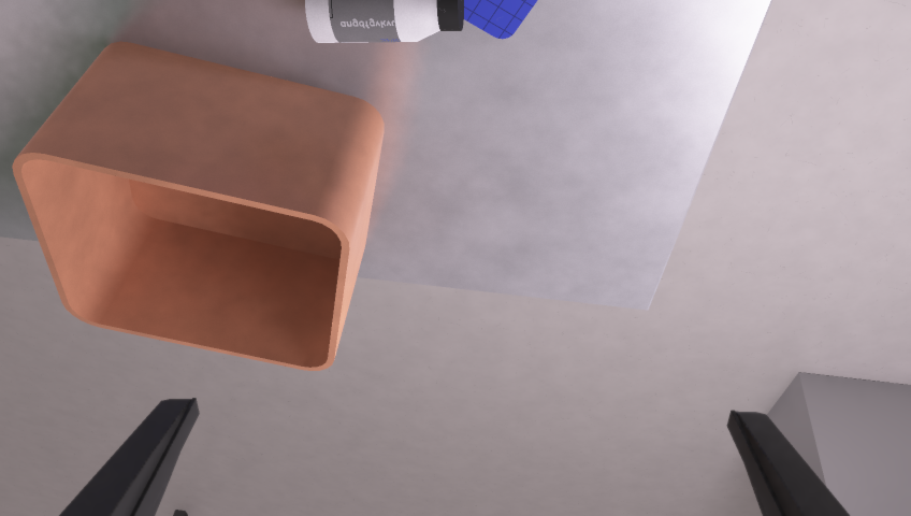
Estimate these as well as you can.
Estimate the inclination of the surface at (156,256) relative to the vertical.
0 degrees
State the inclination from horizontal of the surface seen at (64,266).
90 degrees
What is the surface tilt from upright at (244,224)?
90 degrees
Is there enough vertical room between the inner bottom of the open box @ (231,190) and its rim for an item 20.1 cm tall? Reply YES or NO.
NO
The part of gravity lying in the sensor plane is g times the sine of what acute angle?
49 degrees
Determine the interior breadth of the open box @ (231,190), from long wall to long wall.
18.4 cm
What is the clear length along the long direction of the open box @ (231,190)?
21.0 cm
